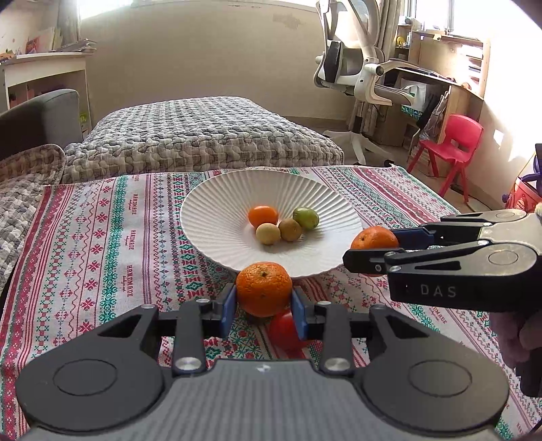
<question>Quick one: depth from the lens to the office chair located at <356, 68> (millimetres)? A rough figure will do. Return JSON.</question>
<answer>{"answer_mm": 1038}</answer>
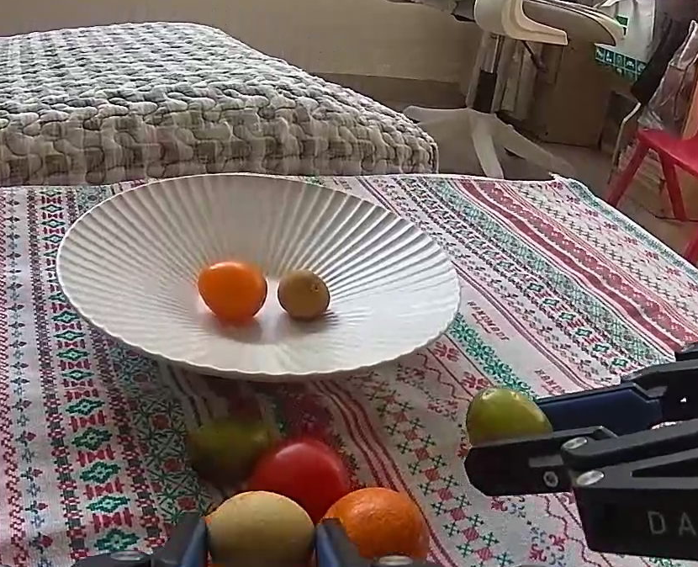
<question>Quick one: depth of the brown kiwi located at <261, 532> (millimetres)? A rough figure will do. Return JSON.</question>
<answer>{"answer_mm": 135}</answer>
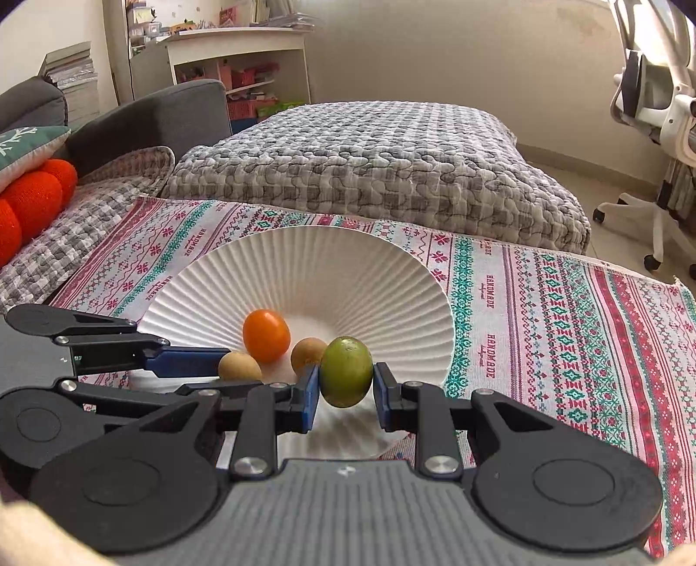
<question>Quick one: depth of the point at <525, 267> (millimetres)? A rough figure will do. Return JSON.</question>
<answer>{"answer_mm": 273}</answer>
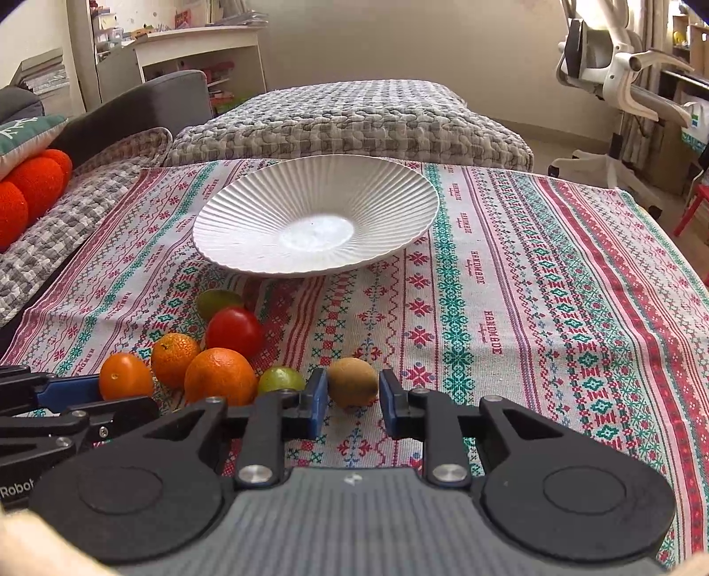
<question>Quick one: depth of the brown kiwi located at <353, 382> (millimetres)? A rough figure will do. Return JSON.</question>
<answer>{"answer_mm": 138}</answer>
